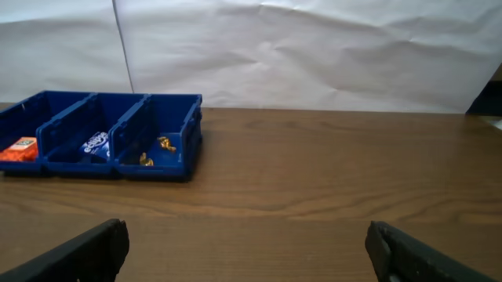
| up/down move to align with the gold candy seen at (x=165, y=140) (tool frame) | 141 millimeters down |
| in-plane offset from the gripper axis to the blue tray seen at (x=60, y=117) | 283 millimeters left / 69 millimeters down |
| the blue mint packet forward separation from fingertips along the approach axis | 272 millimeters |
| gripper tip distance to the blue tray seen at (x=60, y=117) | 396 millimeters |
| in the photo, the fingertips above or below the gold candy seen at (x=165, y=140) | below |
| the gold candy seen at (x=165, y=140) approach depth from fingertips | 335 millimeters |
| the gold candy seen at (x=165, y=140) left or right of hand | left |
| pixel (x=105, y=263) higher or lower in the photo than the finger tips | lower |
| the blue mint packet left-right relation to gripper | left |
